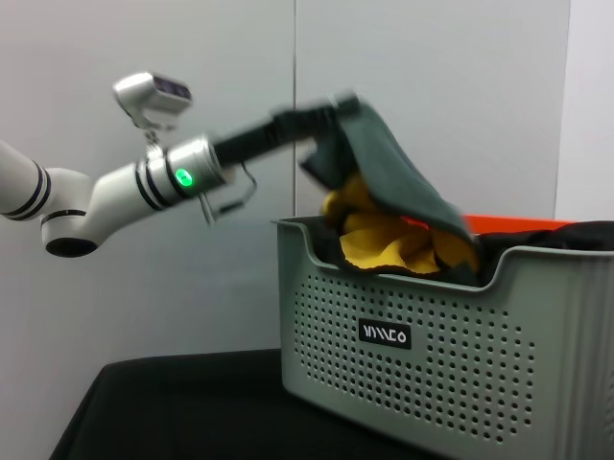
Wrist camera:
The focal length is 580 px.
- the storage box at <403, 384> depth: 0.517 metres
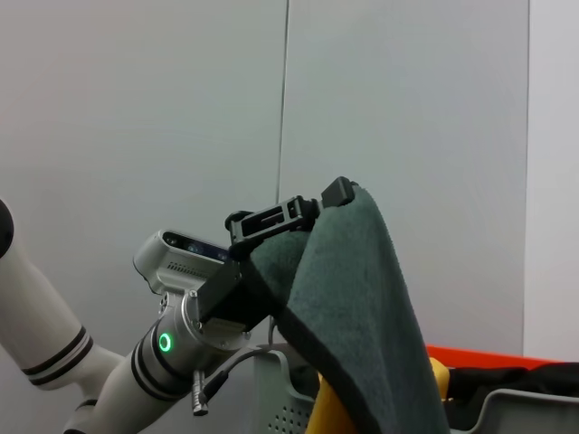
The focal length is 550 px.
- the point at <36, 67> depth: 0.701 metres
